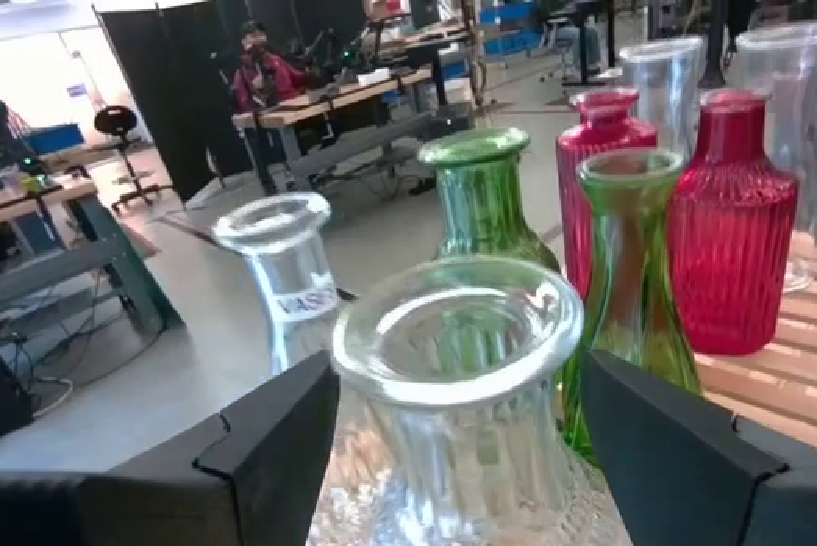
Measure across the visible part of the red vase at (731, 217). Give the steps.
True size ≈ 12.8 cm
Edges: (709, 352), (752, 92)
Apparent size = sqrt((752 - 709)^2 + (352 - 92)^2) = 264 px
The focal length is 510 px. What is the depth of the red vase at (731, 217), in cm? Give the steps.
Distance from the camera = focal length * true size / apparent size = 510 * 12.8 / 264 = 24.7 cm
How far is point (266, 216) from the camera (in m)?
0.15
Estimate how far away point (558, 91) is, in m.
5.57
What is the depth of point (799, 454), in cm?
6.3
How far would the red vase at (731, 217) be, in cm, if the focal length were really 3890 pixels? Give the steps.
Distance from the camera = focal length * true size / apparent size = 3890 * 12.8 / 264 = 188.6 cm
